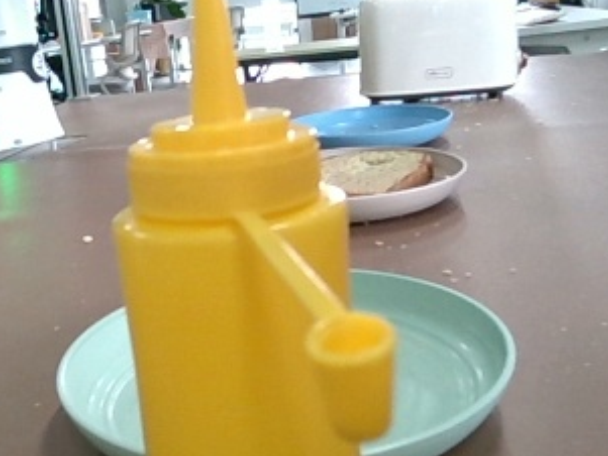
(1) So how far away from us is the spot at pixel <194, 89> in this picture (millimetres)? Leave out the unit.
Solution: 150
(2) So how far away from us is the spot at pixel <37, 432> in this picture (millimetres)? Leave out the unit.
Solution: 335
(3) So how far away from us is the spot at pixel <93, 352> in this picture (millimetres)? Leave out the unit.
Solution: 365
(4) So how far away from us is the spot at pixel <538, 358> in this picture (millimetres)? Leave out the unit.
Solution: 384
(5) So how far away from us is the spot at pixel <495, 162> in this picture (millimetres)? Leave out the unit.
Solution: 788
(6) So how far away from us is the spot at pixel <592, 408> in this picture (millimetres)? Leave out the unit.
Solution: 337
